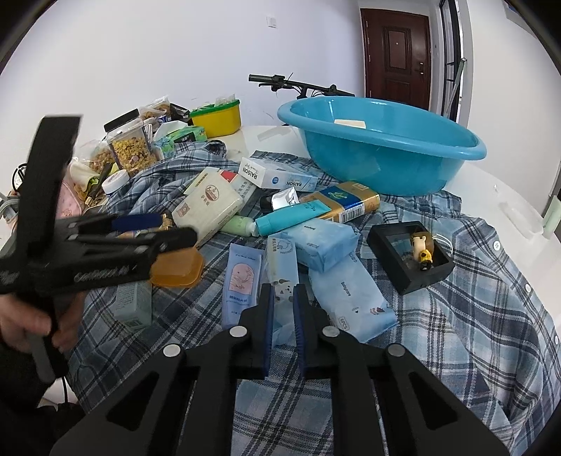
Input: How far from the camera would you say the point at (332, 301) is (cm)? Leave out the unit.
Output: 14.5
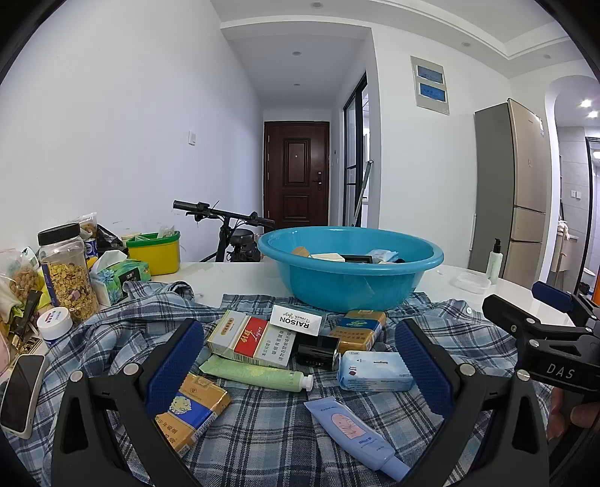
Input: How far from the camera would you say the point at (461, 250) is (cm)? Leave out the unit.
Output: 165.5
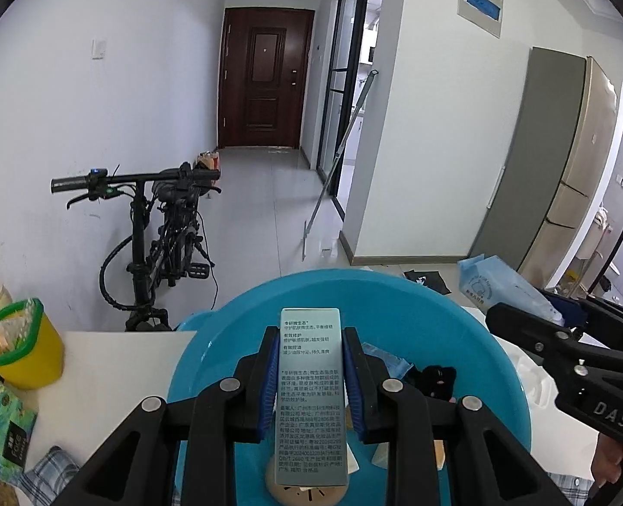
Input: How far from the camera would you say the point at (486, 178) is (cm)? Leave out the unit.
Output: 141.6
